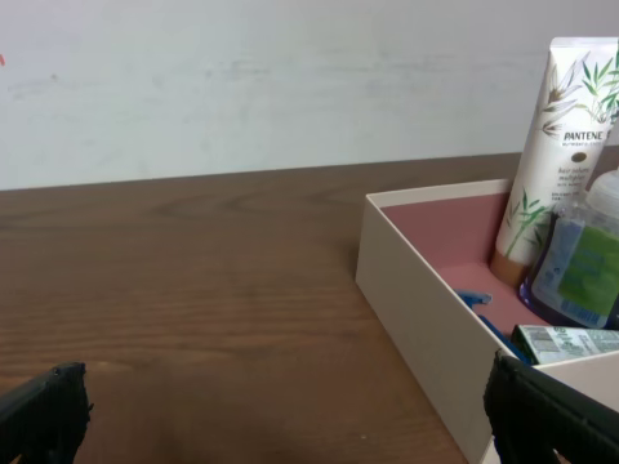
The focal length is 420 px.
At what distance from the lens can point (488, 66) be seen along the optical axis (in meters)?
0.63

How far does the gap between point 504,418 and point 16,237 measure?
1.698 ft

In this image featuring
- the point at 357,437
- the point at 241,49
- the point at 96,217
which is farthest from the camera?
the point at 241,49

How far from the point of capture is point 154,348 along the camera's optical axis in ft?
1.05

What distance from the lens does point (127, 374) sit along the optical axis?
0.30 m

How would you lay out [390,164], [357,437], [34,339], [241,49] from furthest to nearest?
[390,164]
[241,49]
[34,339]
[357,437]

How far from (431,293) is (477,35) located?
19.11 inches

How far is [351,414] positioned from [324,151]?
1.418 feet

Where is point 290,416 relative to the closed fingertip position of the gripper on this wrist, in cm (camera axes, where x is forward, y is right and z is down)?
(18.1, -0.5, 8.9)

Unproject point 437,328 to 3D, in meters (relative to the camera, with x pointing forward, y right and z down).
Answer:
(0.266, 0.079, 0.060)

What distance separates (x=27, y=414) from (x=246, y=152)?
1.832 feet

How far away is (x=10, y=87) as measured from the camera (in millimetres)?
490

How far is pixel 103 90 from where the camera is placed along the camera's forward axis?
51.8 cm

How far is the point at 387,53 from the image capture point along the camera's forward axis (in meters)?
0.58

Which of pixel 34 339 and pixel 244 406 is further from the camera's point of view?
pixel 34 339

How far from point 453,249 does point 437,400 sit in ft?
0.58

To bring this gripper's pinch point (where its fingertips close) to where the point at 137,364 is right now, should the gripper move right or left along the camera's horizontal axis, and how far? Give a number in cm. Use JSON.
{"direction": "left", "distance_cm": 12.2}

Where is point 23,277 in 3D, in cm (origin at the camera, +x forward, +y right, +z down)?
(38.9, -28.1, 4.5)

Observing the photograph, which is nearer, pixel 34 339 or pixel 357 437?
pixel 357 437

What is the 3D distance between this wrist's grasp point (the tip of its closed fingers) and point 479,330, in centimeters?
16.3

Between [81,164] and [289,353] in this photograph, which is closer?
[289,353]

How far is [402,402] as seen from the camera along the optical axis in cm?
28.9

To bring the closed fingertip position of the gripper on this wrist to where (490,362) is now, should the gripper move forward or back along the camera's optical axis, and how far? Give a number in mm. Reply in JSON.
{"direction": "forward", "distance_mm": 125}

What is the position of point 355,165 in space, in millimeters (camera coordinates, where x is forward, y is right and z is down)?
(655, 69, -103)

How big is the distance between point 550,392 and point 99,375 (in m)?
0.30

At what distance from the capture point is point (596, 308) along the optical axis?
0.33 metres

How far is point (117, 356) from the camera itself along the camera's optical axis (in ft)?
1.03
